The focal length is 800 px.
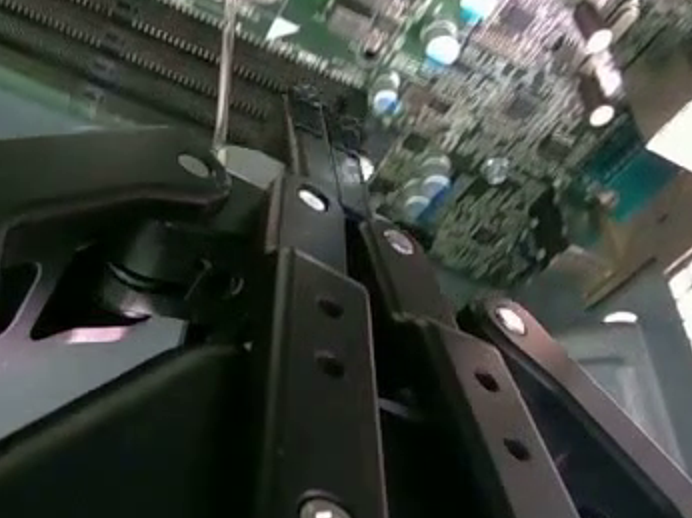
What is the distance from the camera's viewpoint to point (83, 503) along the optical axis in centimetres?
6.3

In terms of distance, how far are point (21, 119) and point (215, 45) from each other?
2.32 inches

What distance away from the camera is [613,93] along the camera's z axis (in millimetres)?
206

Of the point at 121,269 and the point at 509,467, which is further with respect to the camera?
the point at 121,269

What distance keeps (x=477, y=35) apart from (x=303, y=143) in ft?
0.261

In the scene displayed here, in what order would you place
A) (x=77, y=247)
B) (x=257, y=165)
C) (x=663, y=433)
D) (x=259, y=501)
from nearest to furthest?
(x=259, y=501) < (x=77, y=247) < (x=257, y=165) < (x=663, y=433)

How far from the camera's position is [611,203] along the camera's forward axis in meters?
0.229

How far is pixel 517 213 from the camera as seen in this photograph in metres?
0.242

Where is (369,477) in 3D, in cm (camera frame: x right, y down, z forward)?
(0.2, 1.9, 7.1)

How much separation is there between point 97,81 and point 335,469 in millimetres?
167

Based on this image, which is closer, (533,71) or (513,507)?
(513,507)

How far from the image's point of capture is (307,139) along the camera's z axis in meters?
0.141

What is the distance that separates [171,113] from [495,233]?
0.339 ft

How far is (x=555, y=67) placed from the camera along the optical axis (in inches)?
8.10

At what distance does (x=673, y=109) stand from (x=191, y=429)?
148mm

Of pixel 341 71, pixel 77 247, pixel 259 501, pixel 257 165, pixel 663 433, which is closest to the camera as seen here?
pixel 259 501

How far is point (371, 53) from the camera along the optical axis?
0.202 m

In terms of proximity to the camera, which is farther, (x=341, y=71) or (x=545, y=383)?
(x=341, y=71)

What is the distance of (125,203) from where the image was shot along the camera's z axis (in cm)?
9.6

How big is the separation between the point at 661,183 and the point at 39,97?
0.169m

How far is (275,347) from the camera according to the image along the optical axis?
8.1 cm

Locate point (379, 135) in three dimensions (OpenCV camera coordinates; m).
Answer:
(0.008, -0.032, 0.206)

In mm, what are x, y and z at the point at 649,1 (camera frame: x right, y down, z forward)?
(71, -61, 192)
